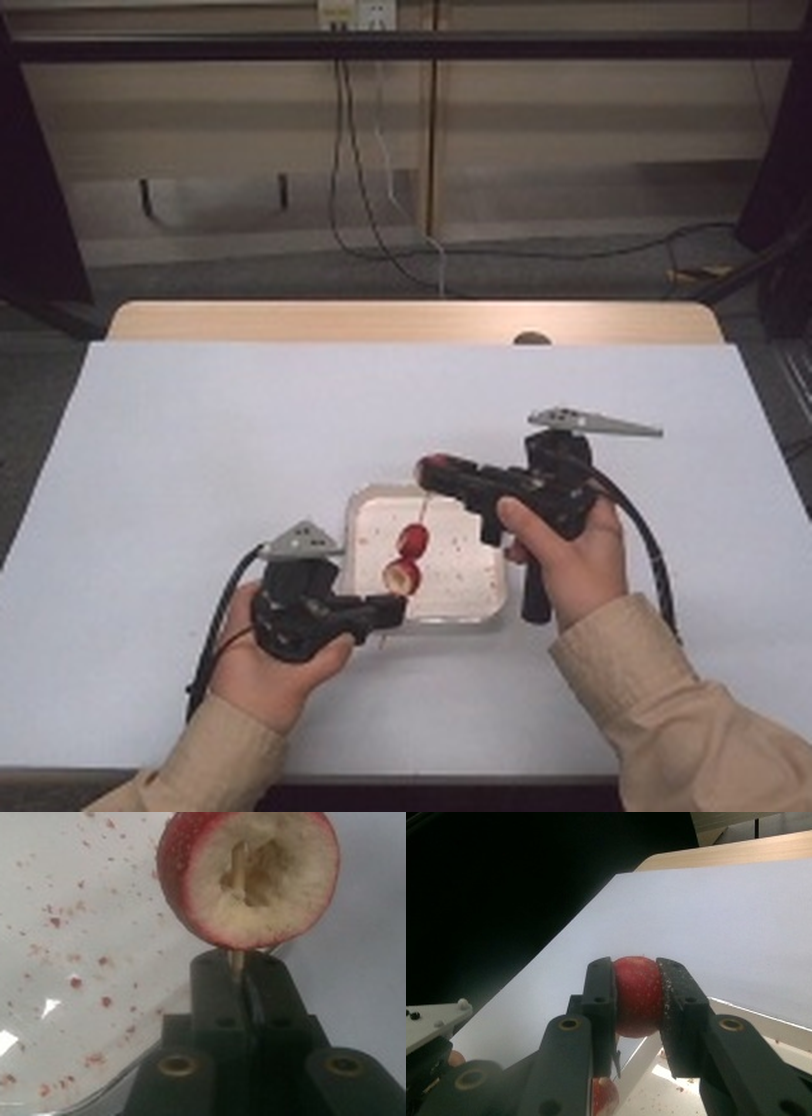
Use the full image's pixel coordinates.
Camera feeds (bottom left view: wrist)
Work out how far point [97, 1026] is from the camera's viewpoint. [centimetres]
Estimated at 14.3 centimetres.
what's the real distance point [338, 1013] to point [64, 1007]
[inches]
Somewhere around 4.3 inches.
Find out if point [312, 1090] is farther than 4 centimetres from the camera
Yes
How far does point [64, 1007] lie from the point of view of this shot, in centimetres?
Estimated at 14.2 centimetres.
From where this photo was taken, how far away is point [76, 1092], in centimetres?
13.1 centimetres, roughly.
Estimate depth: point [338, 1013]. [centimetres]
Its depth is about 19.3 centimetres.
